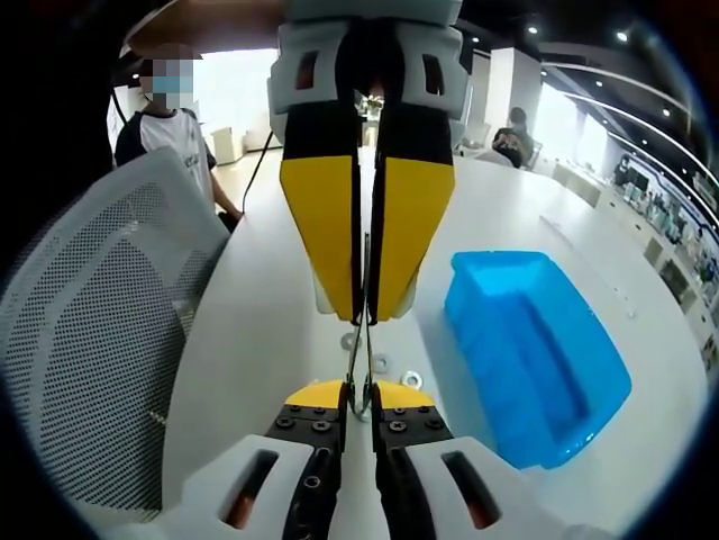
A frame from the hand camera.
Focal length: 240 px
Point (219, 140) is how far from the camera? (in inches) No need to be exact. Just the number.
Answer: 111
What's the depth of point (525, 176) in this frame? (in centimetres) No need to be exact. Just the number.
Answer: 69
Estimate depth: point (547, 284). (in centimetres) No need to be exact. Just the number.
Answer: 18
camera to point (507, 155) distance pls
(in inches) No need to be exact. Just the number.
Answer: 68
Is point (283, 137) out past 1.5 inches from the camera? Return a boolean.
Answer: True
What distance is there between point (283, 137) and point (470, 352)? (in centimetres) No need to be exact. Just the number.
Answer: 17
